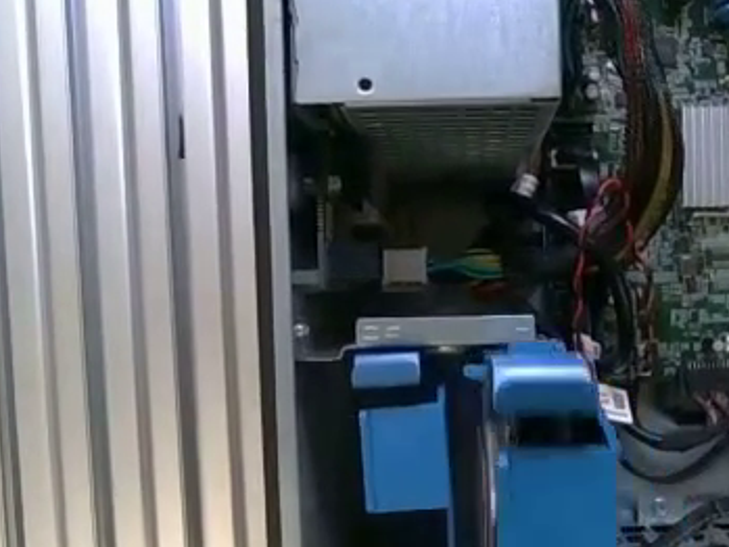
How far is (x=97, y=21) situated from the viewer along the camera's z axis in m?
0.38

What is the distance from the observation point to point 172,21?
378 millimetres

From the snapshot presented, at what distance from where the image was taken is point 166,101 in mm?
378

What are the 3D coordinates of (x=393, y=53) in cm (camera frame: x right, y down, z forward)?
(0.7, -5.1, 19.6)

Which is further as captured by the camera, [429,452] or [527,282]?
[527,282]

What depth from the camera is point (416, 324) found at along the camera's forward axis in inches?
8.01

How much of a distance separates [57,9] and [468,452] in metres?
0.28

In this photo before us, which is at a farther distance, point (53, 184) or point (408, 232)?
point (53, 184)

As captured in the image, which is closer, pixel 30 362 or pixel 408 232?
pixel 408 232

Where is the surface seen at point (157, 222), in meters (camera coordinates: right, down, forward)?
(-0.088, -0.021, 0.376)

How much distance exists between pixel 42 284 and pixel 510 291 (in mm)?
209

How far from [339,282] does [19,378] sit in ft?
0.69

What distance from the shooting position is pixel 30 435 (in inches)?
14.67

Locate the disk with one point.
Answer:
(550, 489)

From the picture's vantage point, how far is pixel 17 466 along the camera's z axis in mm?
372

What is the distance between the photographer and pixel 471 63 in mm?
194

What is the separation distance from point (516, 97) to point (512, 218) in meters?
0.13

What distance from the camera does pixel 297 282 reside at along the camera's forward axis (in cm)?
21.3
